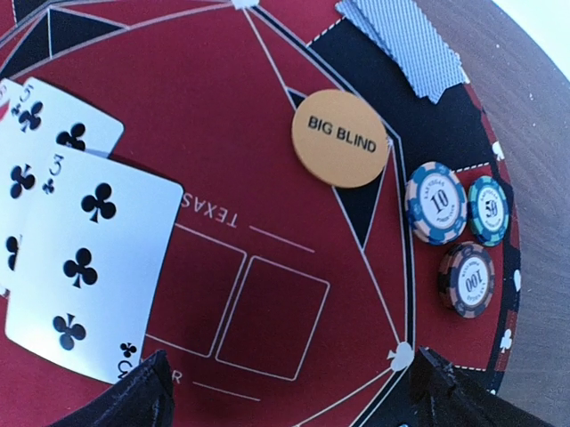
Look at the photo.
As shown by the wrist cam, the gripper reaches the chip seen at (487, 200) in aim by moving up.
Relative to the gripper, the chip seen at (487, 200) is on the right.
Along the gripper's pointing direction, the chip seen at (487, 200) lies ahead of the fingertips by eight centimetres.
